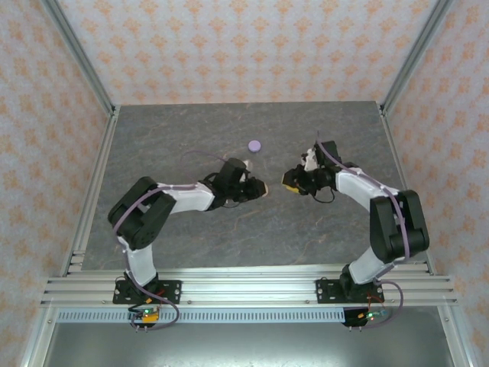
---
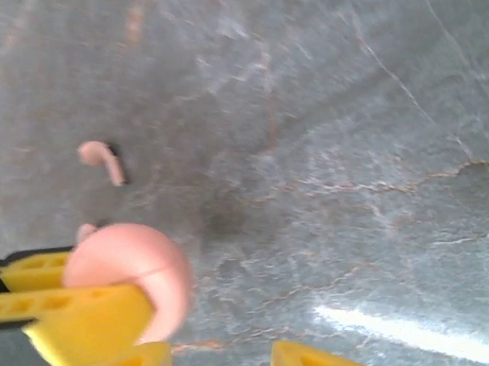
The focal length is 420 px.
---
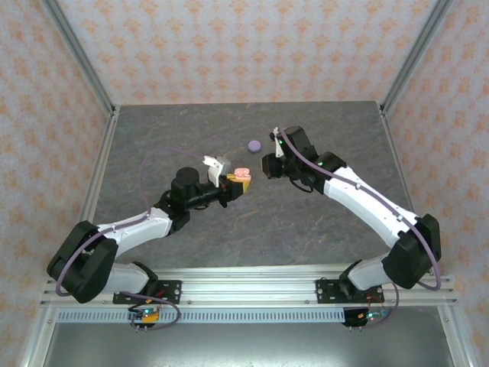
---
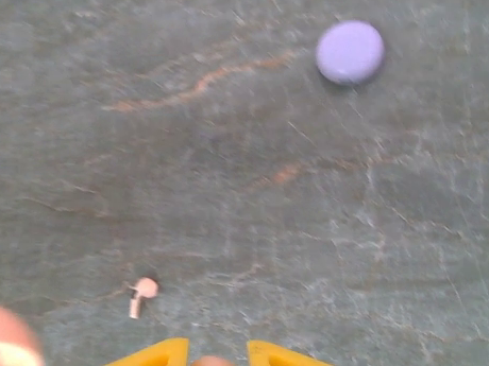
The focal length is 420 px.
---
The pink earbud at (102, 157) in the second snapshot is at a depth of 23.8 cm.
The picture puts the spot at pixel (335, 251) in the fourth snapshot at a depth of 29.2 cm.
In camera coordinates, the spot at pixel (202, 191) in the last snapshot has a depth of 33.2 cm.
